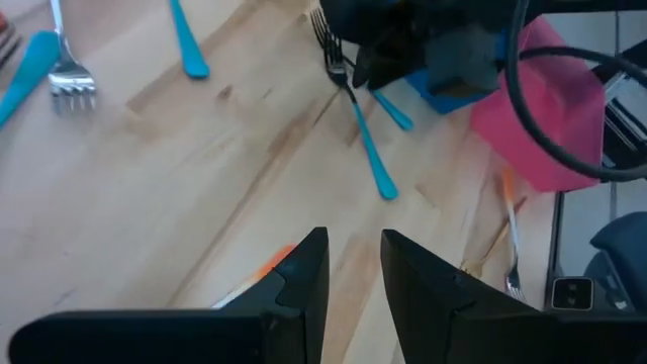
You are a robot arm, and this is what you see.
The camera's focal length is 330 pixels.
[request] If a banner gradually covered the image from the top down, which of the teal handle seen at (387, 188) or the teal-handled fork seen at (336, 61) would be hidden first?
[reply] the teal-handled fork
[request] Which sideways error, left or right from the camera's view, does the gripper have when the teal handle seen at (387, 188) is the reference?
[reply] left
